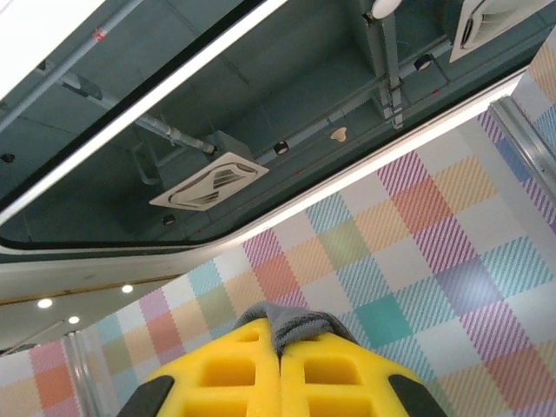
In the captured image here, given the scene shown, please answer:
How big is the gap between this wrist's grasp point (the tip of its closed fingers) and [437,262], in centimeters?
65.6

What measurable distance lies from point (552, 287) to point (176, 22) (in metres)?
2.638

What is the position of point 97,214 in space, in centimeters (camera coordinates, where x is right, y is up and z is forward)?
(-186.1, -4.7, 358.5)

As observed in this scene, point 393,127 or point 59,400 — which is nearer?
point 59,400

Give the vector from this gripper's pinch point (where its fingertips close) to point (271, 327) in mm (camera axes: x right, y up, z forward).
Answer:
(-2, 6, -10)

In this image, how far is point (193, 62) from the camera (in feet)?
5.209

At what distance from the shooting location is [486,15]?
102.96 inches

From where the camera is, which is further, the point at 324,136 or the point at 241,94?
the point at 324,136

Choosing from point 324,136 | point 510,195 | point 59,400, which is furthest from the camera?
point 324,136

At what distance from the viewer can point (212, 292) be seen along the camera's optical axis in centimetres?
83.7

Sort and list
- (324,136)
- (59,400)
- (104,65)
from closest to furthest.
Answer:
(59,400)
(104,65)
(324,136)

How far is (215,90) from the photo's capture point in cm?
327.5

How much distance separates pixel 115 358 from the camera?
928 millimetres

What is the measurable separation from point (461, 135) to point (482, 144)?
41 millimetres

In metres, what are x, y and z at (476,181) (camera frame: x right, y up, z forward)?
(0.388, 0.055, 0.650)

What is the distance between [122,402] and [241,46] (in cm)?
285.5

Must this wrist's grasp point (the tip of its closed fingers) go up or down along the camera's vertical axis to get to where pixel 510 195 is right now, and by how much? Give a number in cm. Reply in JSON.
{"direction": "up", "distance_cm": 6.1}

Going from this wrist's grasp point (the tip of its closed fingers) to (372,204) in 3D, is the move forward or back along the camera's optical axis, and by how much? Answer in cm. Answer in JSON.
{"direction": "forward", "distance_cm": 62.3}

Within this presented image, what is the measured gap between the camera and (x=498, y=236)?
2.065 feet

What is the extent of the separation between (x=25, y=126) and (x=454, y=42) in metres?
3.615

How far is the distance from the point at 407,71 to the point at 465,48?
0.800 metres

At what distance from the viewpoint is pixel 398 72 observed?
11.928 ft

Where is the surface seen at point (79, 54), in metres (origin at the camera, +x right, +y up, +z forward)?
(-0.869, 0.695, 1.511)

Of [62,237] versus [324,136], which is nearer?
[62,237]

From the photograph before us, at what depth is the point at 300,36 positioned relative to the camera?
3160mm

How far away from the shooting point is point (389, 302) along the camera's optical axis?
0.688m

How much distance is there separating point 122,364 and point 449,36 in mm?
3507
